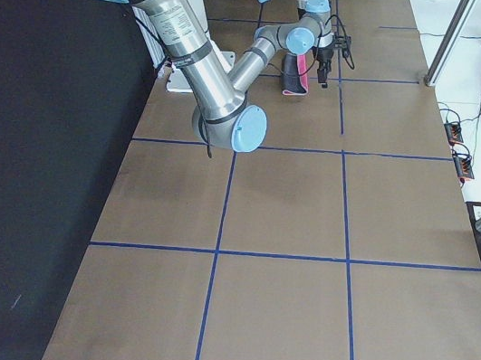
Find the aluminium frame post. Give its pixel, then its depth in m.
(456, 37), 1.223 m
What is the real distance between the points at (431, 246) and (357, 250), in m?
0.231
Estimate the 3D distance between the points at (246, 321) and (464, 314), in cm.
59.8
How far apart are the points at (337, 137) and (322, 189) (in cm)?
24.5
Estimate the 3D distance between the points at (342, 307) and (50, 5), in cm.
113.1
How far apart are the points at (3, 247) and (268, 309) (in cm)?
68.0
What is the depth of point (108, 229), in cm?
106.3
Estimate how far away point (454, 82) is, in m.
1.611
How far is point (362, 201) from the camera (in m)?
1.122
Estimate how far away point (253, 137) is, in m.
0.816
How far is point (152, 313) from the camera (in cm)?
92.6
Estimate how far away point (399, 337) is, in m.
0.889
